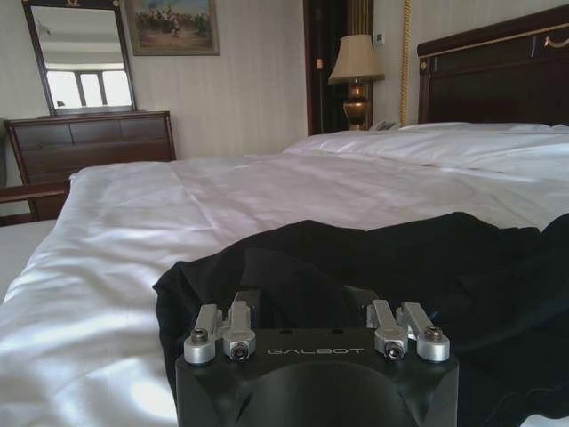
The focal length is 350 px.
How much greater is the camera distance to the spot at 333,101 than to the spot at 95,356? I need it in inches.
141.7 inches.
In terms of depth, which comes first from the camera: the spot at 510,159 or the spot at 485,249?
The spot at 485,249.
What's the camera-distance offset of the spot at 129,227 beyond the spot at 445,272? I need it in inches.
8.8 inches.
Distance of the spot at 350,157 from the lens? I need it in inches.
54.6 inches.
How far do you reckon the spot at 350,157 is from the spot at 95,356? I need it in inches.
48.0 inches.
